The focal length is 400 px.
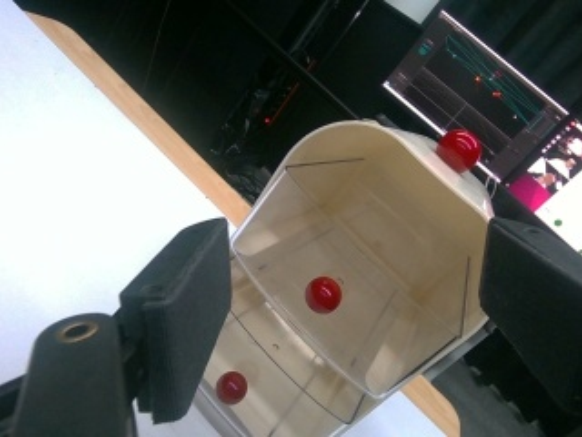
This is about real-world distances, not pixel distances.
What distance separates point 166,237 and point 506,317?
1.069 ft

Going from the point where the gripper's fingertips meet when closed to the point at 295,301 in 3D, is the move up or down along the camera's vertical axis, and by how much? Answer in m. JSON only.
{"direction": "down", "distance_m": 0.038}

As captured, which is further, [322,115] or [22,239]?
[322,115]

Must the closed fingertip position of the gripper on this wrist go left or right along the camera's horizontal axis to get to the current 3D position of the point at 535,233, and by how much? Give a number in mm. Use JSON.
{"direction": "right", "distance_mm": 38}

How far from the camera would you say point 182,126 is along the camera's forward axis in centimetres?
176.7

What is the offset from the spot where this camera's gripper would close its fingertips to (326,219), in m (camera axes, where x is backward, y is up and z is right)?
(-0.234, 0.008, 0.016)

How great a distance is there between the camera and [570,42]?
1699mm

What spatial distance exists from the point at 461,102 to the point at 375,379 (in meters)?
1.476

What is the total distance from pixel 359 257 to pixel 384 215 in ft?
0.146

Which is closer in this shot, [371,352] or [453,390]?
[371,352]

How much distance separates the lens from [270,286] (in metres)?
0.220

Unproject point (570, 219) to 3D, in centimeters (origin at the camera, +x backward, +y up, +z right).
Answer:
(-136.6, -0.3, 101.0)

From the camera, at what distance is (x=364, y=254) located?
0.344 metres

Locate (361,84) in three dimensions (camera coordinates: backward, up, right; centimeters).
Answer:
(-200.0, 68.2, 35.9)

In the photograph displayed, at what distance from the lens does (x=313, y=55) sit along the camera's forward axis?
2.076 meters

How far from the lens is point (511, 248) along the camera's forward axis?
0.272ft

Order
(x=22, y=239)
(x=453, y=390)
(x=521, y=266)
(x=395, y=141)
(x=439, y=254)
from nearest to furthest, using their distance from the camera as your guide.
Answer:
(x=521, y=266) < (x=395, y=141) < (x=22, y=239) < (x=439, y=254) < (x=453, y=390)

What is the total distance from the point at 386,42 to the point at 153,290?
210.2cm

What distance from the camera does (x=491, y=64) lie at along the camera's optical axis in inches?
55.11

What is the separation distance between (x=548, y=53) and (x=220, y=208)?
6.329ft

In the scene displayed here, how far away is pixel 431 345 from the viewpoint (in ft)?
0.654

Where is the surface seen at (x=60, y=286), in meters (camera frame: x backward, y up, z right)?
(-0.267, -0.045, -0.151)

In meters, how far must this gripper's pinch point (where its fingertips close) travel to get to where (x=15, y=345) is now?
0.211

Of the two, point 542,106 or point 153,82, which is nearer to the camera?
point 542,106

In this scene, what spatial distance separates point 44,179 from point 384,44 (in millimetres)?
1909

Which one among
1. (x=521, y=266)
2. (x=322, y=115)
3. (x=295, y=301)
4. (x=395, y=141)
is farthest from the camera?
(x=322, y=115)

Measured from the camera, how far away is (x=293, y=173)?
224 mm
